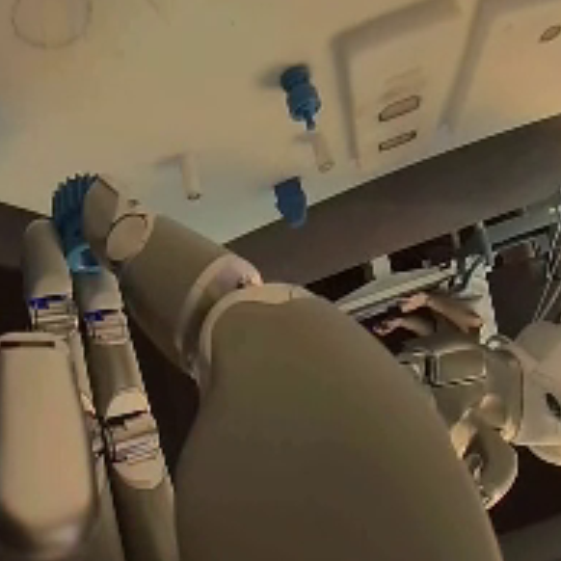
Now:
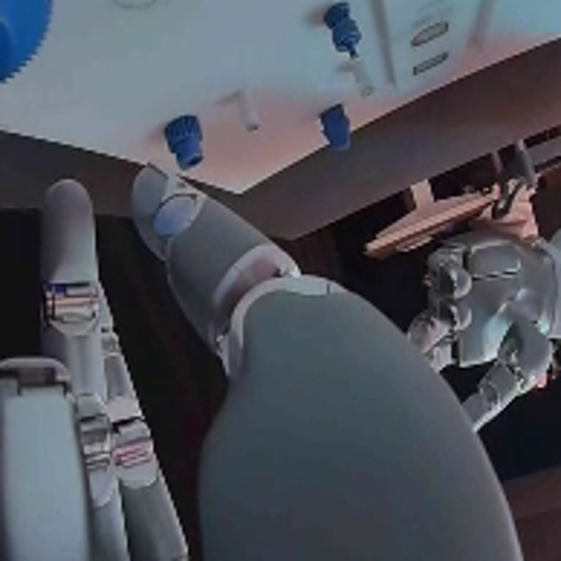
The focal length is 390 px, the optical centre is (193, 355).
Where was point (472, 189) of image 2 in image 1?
[430, 263]
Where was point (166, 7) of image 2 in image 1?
[86, 50]
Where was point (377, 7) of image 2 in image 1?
[341, 73]
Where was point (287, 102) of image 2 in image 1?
[235, 171]
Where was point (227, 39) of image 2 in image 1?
[163, 94]
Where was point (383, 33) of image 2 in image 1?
[346, 103]
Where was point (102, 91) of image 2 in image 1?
[17, 142]
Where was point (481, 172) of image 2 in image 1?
[439, 248]
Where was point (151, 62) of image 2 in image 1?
[73, 114]
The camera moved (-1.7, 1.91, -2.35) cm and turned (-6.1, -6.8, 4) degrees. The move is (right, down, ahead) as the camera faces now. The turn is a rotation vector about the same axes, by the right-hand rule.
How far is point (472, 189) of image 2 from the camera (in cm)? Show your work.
Match in image 1: (430, 263)
Lens distortion: too large to triangulate
Depth ≈ 133.3 cm
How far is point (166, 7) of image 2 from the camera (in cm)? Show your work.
Match in image 1: (86, 50)
Lens distortion: too large to triangulate
Depth ≈ 12.6 cm
